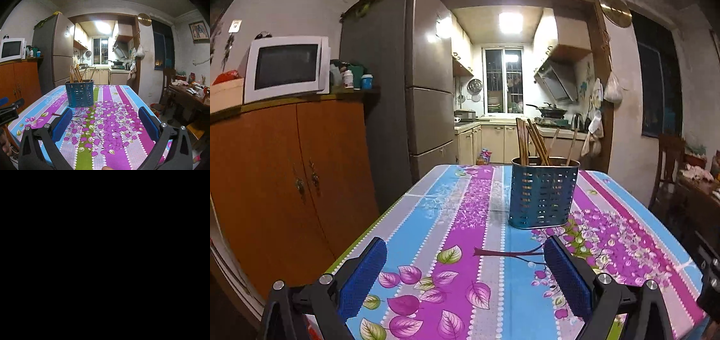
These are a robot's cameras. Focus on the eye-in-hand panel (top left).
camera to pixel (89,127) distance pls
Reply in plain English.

In this image, the depth of pixel (89,127) is roughly 0.28 meters.

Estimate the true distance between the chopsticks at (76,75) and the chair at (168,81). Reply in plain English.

Measured point to point, the chopsticks at (76,75) and the chair at (168,81) are 2.00 meters apart.

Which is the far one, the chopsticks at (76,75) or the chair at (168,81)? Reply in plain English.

Checking the chopsticks at (76,75) against the chair at (168,81), the farther from the camera turns out to be the chair.

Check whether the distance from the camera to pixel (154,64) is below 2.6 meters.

Yes.

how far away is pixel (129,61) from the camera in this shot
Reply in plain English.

From the lens, pixel (129,61) is about 2.15 meters away.

